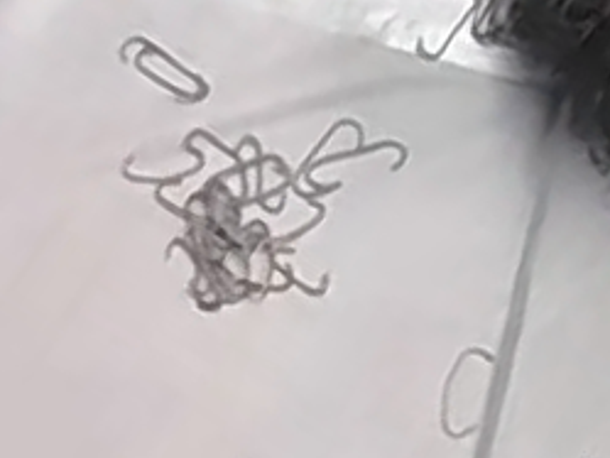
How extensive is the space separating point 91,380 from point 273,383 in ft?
0.221

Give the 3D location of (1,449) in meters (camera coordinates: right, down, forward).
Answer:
(-0.110, 0.080, 0.507)

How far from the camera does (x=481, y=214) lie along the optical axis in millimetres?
563

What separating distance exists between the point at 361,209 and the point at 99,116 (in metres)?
0.114

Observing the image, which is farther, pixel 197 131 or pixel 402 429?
pixel 197 131

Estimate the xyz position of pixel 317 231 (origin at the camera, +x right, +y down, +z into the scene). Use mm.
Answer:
(5, 1, 557)

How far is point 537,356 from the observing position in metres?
0.532

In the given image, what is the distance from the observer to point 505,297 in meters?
0.546

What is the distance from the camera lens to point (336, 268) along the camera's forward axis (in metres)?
0.550

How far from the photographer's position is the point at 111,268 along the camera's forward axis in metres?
0.541

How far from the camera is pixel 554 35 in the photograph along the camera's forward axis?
606 millimetres

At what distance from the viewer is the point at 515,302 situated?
54.4cm

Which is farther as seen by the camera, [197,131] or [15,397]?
[197,131]

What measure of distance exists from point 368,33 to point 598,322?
160 mm

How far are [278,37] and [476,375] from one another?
0.171 metres

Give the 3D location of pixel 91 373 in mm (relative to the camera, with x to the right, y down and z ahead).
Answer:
(-79, 54, 523)

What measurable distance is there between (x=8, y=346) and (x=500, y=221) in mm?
198

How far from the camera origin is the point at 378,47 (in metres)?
0.599

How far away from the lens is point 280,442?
1.694 feet

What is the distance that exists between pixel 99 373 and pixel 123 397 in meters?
0.013
